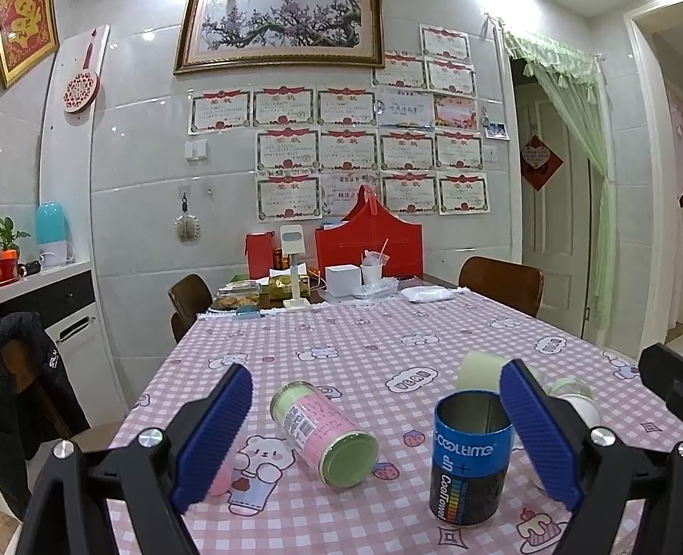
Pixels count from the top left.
By my estimate, the spot at pixel (428, 101) is 1437 mm from the camera.
From the lens, the pink checked tablecloth located at (372, 346) is about 664 mm away.
From where the picture was taken, the spot at pixel (375, 366) is about 572 mm away.
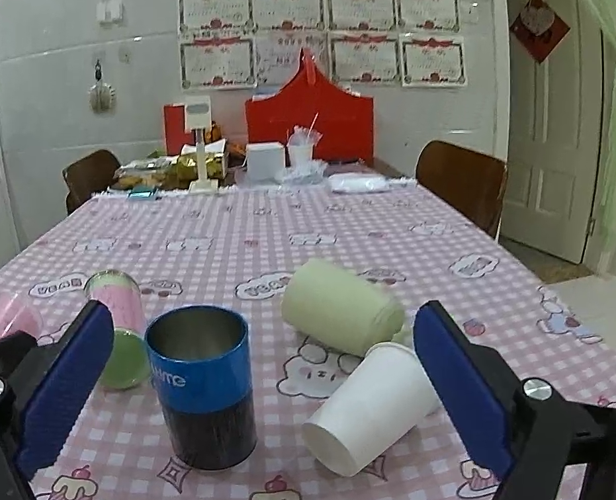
By my estimate, the pale green cup located at (341, 315) is 373 mm from the camera.
From the lens, the pink cup located at (6, 319) is about 331 mm away.
From where the picture was taken, the spot at pixel (30, 444) is about 64 mm away.
